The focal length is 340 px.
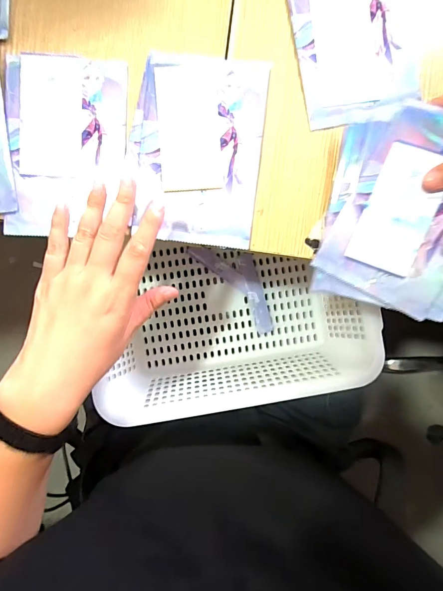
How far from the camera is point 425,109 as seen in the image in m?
0.323

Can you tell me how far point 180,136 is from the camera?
1.122 feet

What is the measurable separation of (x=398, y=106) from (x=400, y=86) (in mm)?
43

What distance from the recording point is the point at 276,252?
14.16 inches

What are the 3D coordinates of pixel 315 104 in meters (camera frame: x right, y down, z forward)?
(0.097, -0.198, 0.357)

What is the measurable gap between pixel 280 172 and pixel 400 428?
1146 mm

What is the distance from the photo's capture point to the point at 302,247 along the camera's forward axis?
1.181ft

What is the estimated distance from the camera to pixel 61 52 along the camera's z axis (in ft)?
1.131

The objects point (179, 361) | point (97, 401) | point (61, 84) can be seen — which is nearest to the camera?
point (61, 84)

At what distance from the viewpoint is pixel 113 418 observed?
39.4cm

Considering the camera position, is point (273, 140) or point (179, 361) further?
point (179, 361)

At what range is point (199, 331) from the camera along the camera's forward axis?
0.508 m

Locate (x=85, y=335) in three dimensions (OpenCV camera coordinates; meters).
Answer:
(-0.114, 0.033, 0.290)

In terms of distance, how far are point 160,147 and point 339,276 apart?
22.2cm

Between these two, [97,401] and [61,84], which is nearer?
[61,84]

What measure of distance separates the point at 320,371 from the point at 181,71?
37.3 centimetres

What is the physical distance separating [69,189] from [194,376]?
0.919 ft

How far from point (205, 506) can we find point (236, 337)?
231 mm

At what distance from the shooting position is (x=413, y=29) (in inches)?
13.83

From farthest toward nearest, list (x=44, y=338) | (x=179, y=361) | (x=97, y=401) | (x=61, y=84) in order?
(x=179, y=361) → (x=97, y=401) → (x=61, y=84) → (x=44, y=338)

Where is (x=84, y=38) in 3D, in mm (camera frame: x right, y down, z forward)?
(-137, -257, 345)

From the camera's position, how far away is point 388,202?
13.15 inches

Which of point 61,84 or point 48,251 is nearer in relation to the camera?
point 48,251
